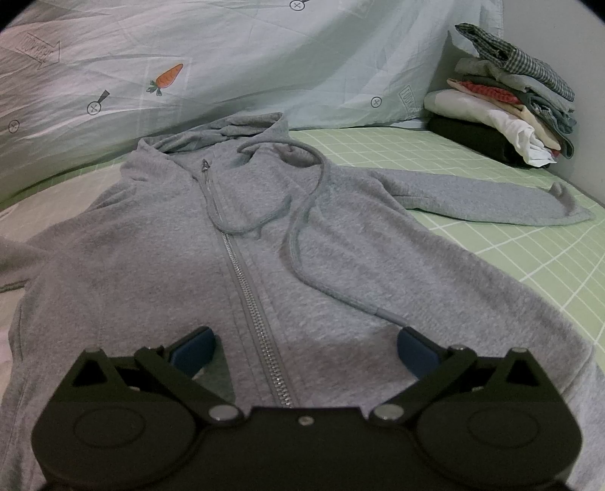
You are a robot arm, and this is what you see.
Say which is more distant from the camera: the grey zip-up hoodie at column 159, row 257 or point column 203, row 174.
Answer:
point column 203, row 174
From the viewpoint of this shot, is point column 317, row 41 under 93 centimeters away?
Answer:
yep
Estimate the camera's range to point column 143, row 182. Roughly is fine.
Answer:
29 centimeters
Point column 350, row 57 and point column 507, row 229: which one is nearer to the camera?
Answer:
point column 507, row 229
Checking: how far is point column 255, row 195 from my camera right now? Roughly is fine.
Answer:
25 centimeters
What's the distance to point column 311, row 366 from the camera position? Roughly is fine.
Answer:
13 centimeters
